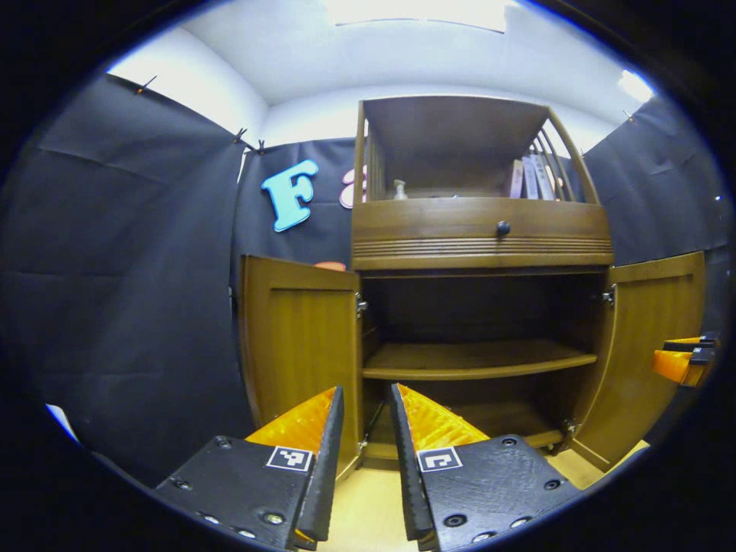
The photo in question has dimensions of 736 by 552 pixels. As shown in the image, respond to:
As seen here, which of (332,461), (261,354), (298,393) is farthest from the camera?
(298,393)

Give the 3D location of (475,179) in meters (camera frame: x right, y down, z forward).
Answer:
(0.365, -0.379, 0.722)

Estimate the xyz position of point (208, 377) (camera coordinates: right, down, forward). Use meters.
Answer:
(-0.527, 0.374, 0.618)

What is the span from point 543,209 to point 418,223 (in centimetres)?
24.3

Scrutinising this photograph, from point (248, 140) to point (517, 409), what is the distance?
169.7cm

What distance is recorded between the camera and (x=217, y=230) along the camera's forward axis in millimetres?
747

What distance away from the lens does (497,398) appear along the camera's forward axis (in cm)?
64.8

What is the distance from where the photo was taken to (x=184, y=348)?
1.854ft

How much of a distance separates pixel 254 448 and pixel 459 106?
0.79 meters

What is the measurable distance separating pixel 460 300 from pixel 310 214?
0.64m

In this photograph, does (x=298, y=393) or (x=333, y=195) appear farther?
(x=333, y=195)

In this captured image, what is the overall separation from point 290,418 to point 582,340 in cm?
60.4

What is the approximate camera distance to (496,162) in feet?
2.33

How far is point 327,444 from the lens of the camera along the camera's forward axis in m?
0.07

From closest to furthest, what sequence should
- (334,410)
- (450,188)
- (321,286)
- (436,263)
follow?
(334,410)
(321,286)
(436,263)
(450,188)

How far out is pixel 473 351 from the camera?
52.1 centimetres

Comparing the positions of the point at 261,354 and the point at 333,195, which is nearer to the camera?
the point at 261,354

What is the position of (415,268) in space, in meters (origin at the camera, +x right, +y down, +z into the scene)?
(0.079, -0.014, 0.400)

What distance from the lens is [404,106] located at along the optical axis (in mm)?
520

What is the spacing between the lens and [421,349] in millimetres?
586

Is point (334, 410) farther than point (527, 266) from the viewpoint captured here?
No

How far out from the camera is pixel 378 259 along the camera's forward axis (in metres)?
0.41

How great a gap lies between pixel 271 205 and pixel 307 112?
2.739ft
